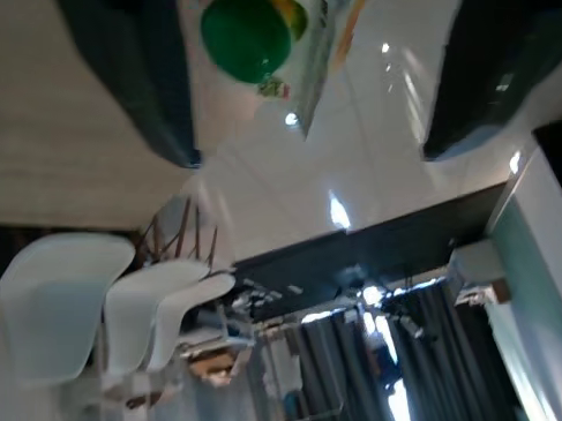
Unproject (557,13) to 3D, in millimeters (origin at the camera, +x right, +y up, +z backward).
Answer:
(47, 33, -78)

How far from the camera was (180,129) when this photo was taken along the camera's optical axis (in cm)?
9.9

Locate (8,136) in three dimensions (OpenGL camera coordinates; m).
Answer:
(-0.296, 0.080, -0.492)

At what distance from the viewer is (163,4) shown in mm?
80

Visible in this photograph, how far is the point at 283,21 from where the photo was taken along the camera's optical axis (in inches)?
6.01

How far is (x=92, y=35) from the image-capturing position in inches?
2.99

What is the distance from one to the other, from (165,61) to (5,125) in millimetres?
476

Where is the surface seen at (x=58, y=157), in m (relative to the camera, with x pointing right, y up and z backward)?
(-0.268, 0.064, -0.547)

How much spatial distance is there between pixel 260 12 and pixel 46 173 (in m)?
0.513

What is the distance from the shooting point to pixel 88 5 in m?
0.071

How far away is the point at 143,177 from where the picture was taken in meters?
0.638

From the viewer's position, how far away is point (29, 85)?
43.4cm

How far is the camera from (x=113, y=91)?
86mm

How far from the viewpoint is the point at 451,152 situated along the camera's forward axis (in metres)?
0.107
